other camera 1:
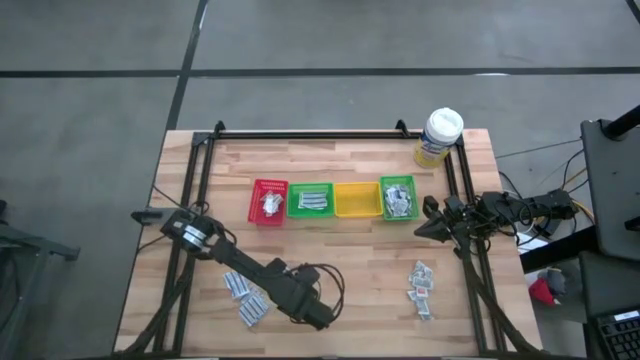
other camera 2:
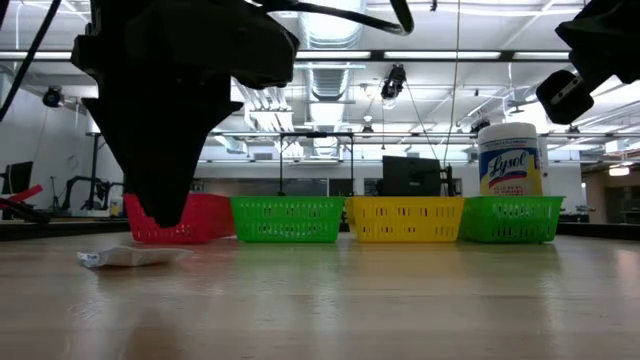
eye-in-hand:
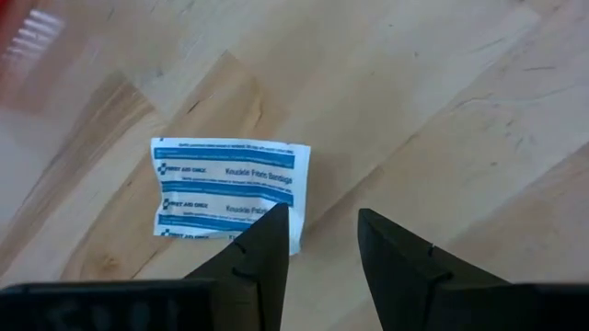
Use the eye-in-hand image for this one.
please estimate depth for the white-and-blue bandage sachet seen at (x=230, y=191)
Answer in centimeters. 15cm
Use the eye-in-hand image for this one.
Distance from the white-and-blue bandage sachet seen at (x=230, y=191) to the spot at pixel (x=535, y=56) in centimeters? 14cm
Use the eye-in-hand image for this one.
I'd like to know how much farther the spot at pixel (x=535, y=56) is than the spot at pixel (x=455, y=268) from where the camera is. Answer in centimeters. 5cm
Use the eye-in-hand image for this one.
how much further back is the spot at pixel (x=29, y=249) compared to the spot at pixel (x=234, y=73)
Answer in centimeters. 6cm
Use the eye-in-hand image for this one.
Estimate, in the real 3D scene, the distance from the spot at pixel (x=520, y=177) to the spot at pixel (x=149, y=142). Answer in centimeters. 17cm
